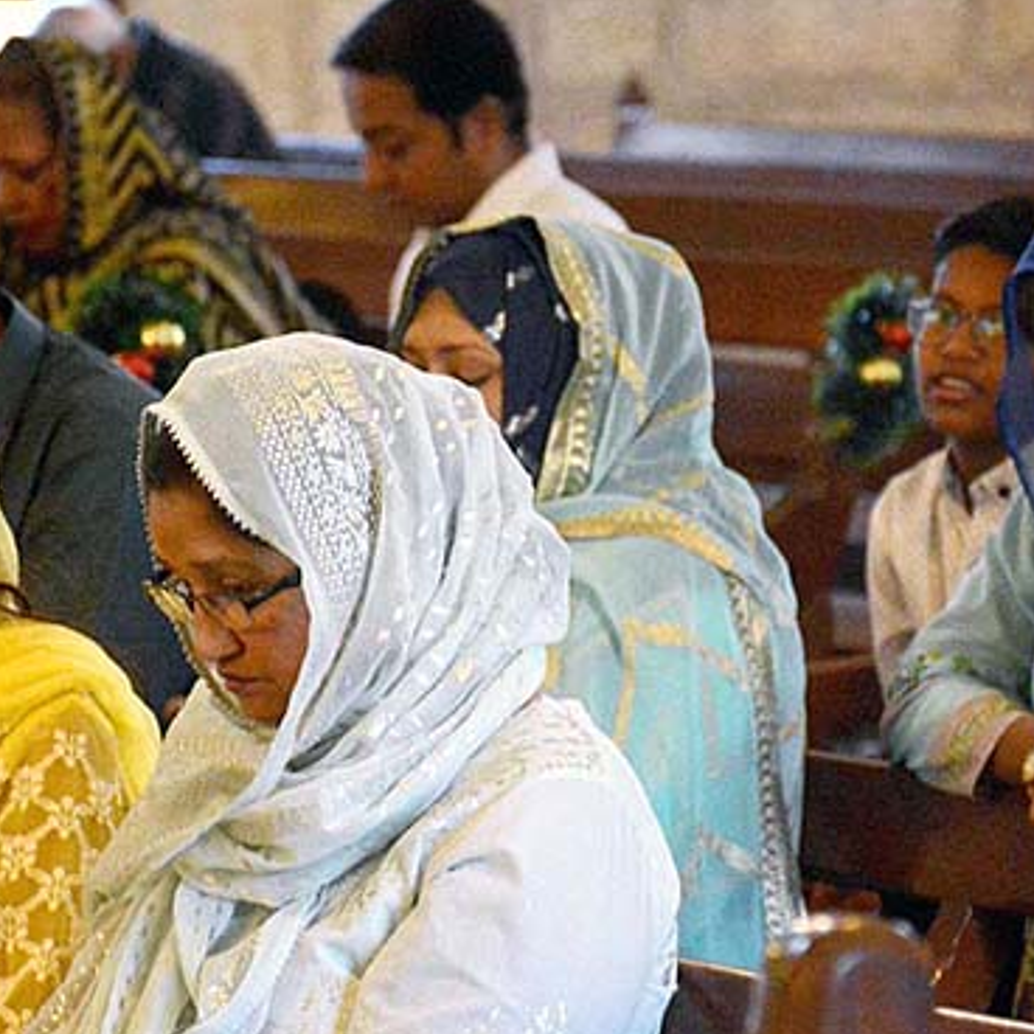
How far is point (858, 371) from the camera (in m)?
4.945
